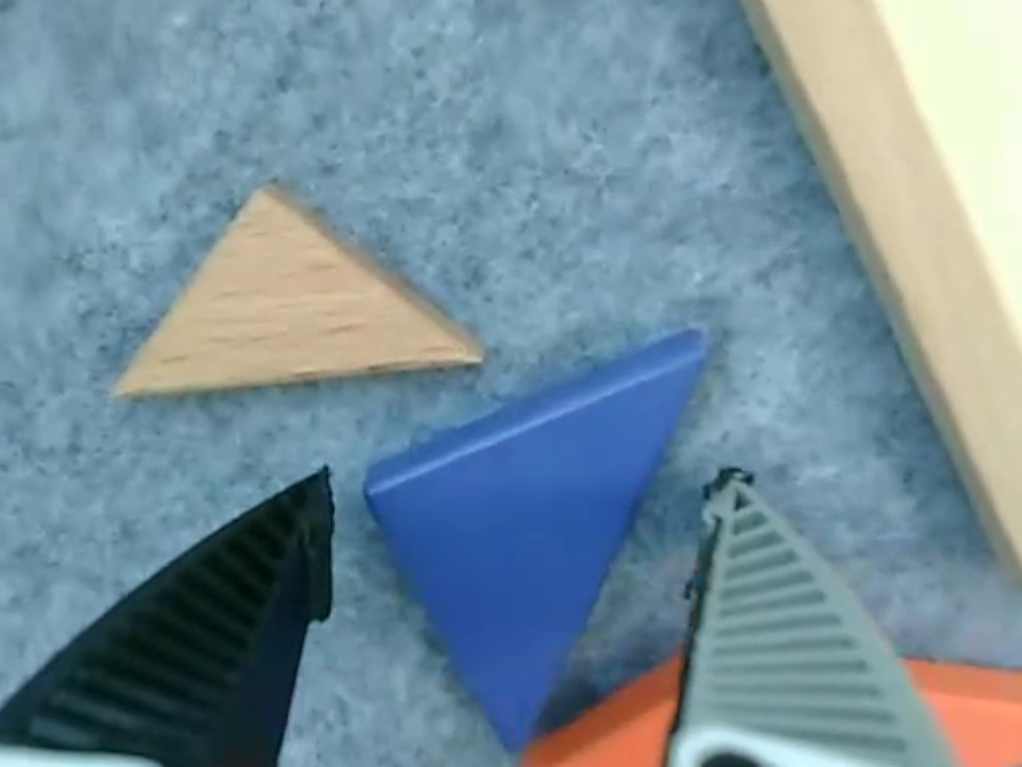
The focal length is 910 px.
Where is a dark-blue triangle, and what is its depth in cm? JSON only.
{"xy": [540, 504], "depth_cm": 11.5}
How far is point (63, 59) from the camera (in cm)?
11.4
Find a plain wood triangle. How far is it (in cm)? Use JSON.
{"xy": [286, 303], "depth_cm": 11.1}
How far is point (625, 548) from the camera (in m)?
0.127
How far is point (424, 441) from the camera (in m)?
0.124
